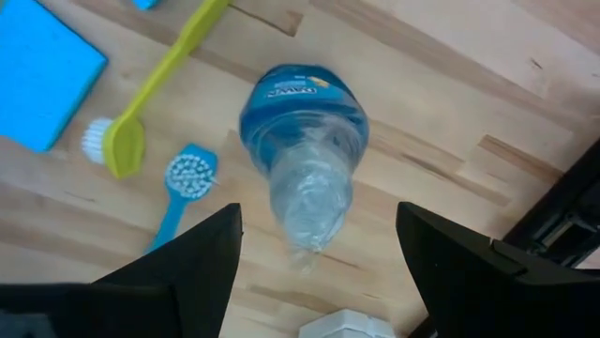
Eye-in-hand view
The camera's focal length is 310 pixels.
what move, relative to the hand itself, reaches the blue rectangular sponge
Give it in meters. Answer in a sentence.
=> Go 0.187 metres left, 0.047 metres up and 0.131 metres forward.
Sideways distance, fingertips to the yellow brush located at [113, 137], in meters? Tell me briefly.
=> Roughly 0.145 metres left for the yellow brush located at [113, 137].
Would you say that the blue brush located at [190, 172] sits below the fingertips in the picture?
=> No.
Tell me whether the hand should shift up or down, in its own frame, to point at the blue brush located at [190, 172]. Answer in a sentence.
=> To aim directly at the blue brush located at [190, 172], the end effector must shift, in its own frame, down.
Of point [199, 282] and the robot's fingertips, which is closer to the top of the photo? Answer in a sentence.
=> The robot's fingertips are nearer the top of the photo than point [199, 282].
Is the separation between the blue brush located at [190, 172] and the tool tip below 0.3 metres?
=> Yes.
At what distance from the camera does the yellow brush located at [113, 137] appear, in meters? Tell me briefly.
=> Somewhere near 0.221 metres.
